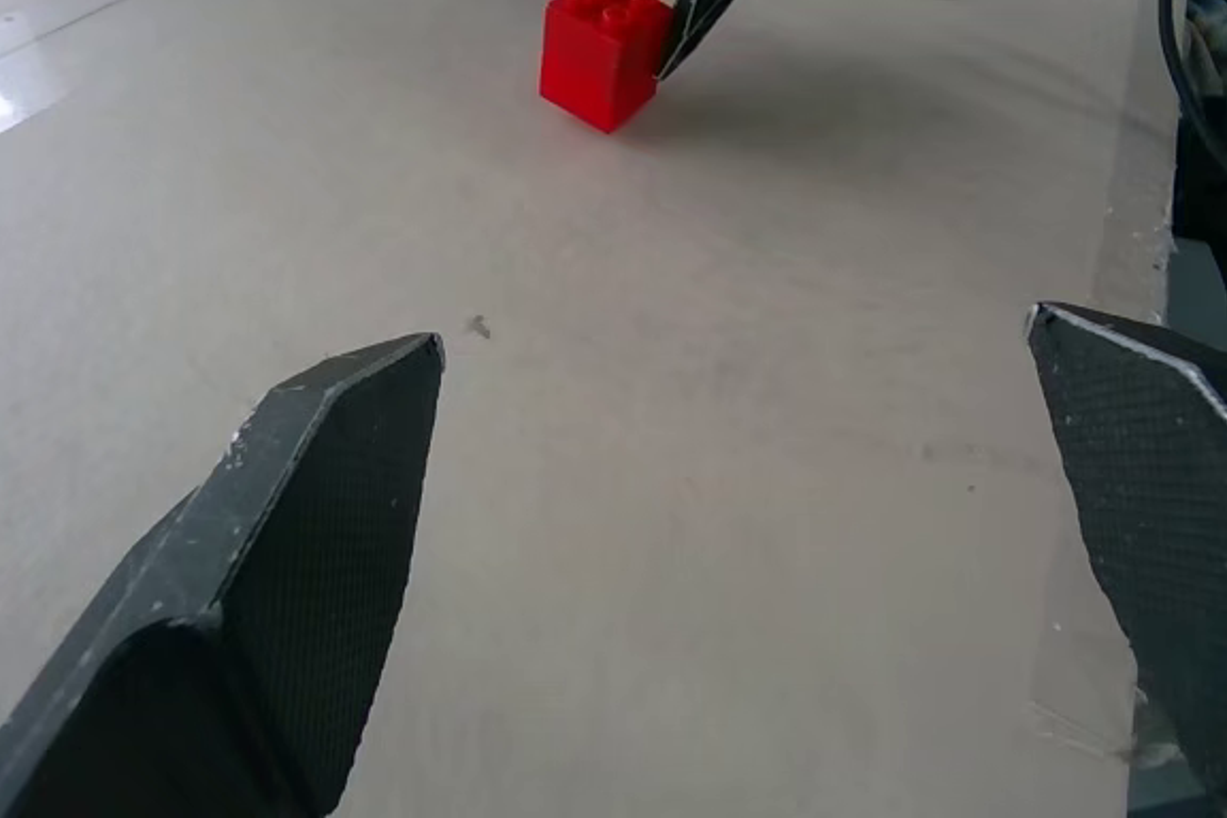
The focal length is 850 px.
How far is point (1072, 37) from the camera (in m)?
0.38
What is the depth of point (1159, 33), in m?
0.39
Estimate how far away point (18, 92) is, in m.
0.27
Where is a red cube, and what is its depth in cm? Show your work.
Location: (606, 24)
Endpoints: (544, 36), (659, 61)
Size in pixels = sqrt((659 - 544)**2 + (61 - 36)**2) = 118 px
True size ~ 3.9 cm
Depth = focal length * true size / size in pixels = 850 * 3.9 / 118 = 28.1 cm
